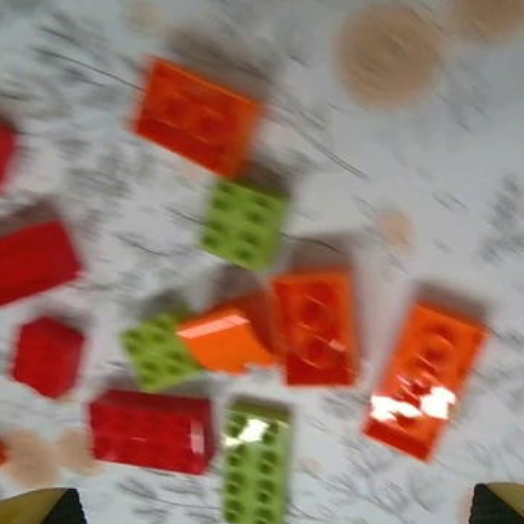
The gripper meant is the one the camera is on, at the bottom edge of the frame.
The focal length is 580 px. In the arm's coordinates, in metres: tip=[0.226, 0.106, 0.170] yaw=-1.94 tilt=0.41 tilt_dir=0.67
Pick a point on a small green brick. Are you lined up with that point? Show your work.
Small green brick: at (245, 216)
Where the gripper would land: (406, 293)
Error right in the image ≈ -0.062 m
Error up in the image ≈ 0.033 m
Image right, in the arm's axes = (cos(yaw), sin(yaw)) = (cos(-1.94), sin(-1.94)) = (-0.361, -0.933)
Image up, in the arm's axes = (-sin(yaw), cos(yaw)) = (0.933, -0.361)
Move = error right * image right + error up * image up = -0.062 * (-0.361, -0.933) + 0.033 * (0.933, -0.361) = (0.053, 0.046) m
Goal = tip + move = (0.226, 0.106) + (0.053, 0.046) = (0.279, 0.152) m
Distance to move = sqrt(0.053^2 + 0.046^2) = 0.070 m
Lined up (within 0.02 m)? 0.070 >= 0.02, so no
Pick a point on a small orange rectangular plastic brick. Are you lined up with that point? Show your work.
Small orange rectangular plastic brick: at (438, 348)
Where the gripper would land: (406, 293)
Error right in the image ≈ 0.015 m
Error up in the image ≈ -0.020 m
Image right, in the arm's axes = (cos(yaw), sin(yaw)) = (cos(-1.94), sin(-1.94)) = (-0.361, -0.933)
Image up, in the arm's axes = (-sin(yaw), cos(yaw)) = (0.933, -0.361)
Move = error right * image right + error up * image up = 0.015 * (-0.361, -0.933) + (-0.020) * (0.933, -0.361) = (-0.024, -0.007) m
Goal = tip + move = (0.226, 0.106) + (-0.024, -0.007) = (0.202, 0.099) m
Distance to move = sqrt((-0.024)^2 + (-0.007)^2) = 0.025 m
Lined up (within 0.02 m)? 0.025 >= 0.02, so no
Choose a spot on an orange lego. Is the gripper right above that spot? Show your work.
Orange lego: at (206, 124)
Where the gripper would land: (406, 293)
Error right in the image ≈ -0.077 m
Error up in the image ≈ 0.069 m
Image right, in the arm's axes = (cos(yaw), sin(yaw)) = (cos(-1.94), sin(-1.94)) = (-0.361, -0.933)
Image up, in the arm's axes = (-sin(yaw), cos(yaw)) = (0.933, -0.361)
Move = error right * image right + error up * image up = -0.077 * (-0.361, -0.933) + 0.069 * (0.933, -0.361) = (0.092, 0.047) m
Goal = tip + move = (0.226, 0.106) + (0.092, 0.047) = (0.318, 0.153) m
Distance to move = sqrt(0.092^2 + 0.047^2) = 0.103 m
Lined up (within 0.02 m)? 0.103 >= 0.02, so no
